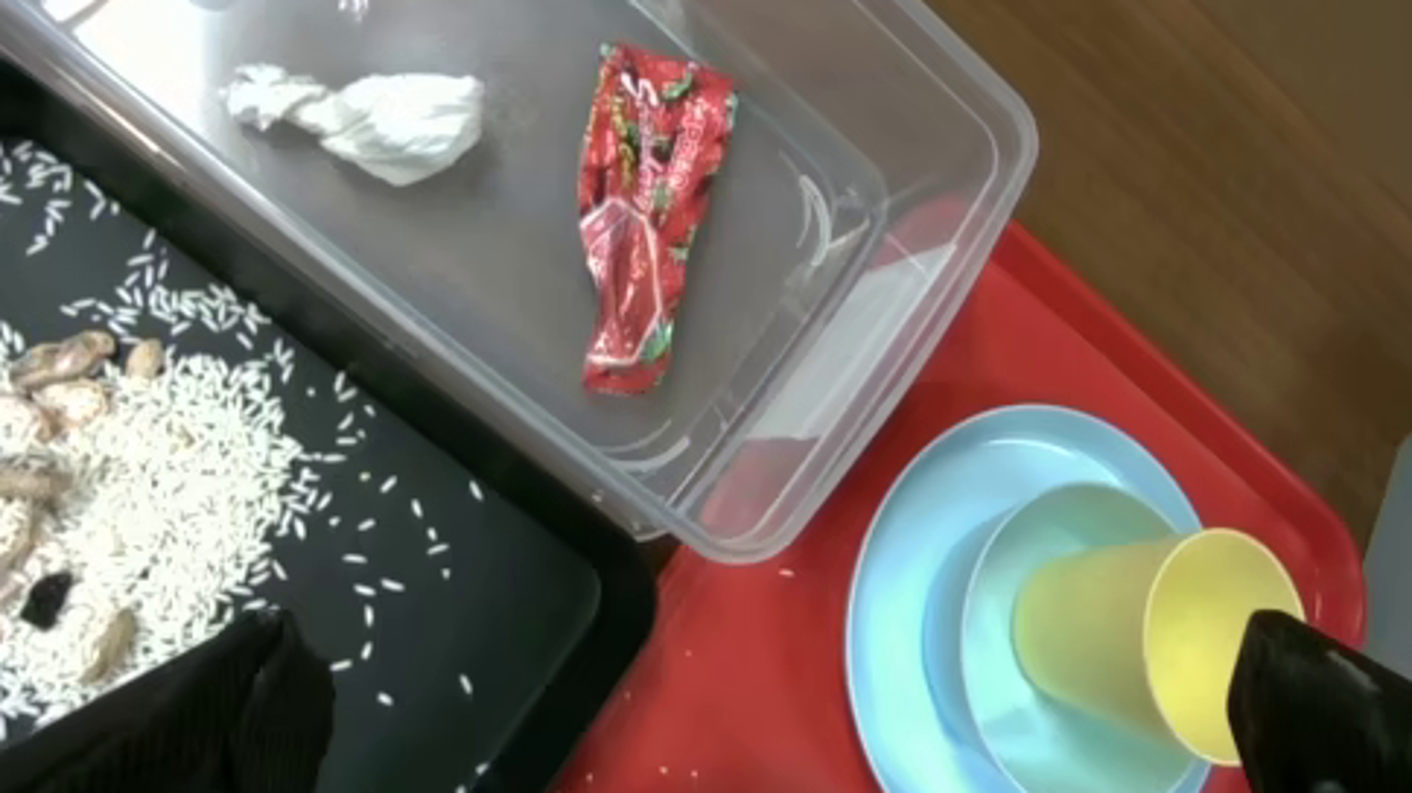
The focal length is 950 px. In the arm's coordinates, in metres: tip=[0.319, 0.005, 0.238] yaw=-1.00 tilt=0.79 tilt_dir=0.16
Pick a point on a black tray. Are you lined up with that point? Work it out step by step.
Black tray: pixel (535, 619)
Where the gripper would land if lowered vertically: (500, 592)
Offset right in the image ≈ 0.012 m
Offset up in the image ≈ -0.009 m
Image right, in the arm's axes = (cos(yaw), sin(yaw)) = (cos(-1.00), sin(-1.00)) = (0.540, -0.841)
Image up, in the arm's axes = (-sin(yaw), cos(yaw)) = (0.841, 0.540)
Move = offset right · image right + offset up · image up = 0.012 · (0.540, -0.841) + (-0.009) · (0.841, 0.540) = (-0.001, -0.015) m
New position = tip + move = (0.319, 0.005) + (-0.001, -0.015) = (0.318, -0.010) m
Length of the move = √((-0.001)² + (-0.015)²) = 0.015 m
Lined up (within 0.02 m)? 0.015 < 0.02, so yes
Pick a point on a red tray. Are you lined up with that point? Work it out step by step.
Red tray: pixel (716, 762)
Where the gripper would land if lowered vertically: (500, 592)
Offset right in the image ≈ 0.078 m
Offset up in the image ≈ -0.057 m
Image right, in the arm's axes = (cos(yaw), sin(yaw)) = (cos(-1.00), sin(-1.00)) = (0.540, -0.841)
Image up, in the arm's axes = (-sin(yaw), cos(yaw)) = (0.841, 0.540)
Move = offset right · image right + offset up · image up = 0.078 · (0.540, -0.841) + (-0.057) · (0.841, 0.540) = (-0.006, -0.096) m
New position = tip + move = (0.319, 0.005) + (-0.006, -0.096) = (0.313, -0.091) m
Length of the move = √((-0.006)² + (-0.096)²) = 0.096 m
Lined up (within 0.02 m)? 0.096 ≥ 0.02, so no
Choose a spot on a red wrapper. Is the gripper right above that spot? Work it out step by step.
Red wrapper: pixel (666, 100)
Where the gripper would land if lowered vertically: (500, 592)
Offset right in the image ≈ 0.044 m
Offset up in the image ≈ 0.182 m
Image right, in the arm's axes = (cos(yaw), sin(yaw)) = (cos(-1.00), sin(-1.00)) = (0.540, -0.841)
Image up, in the arm's axes = (-sin(yaw), cos(yaw)) = (0.841, 0.540)
Move = offset right · image right + offset up · image up = 0.044 · (0.540, -0.841) + 0.182 · (0.841, 0.540) = (0.177, 0.061) m
New position = tip + move = (0.319, 0.005) + (0.177, 0.061) = (0.496, 0.066) m
Length of the move = √(0.177² + 0.061²) = 0.187 m
Lined up (within 0.02 m)? 0.187 ≥ 0.02, so no
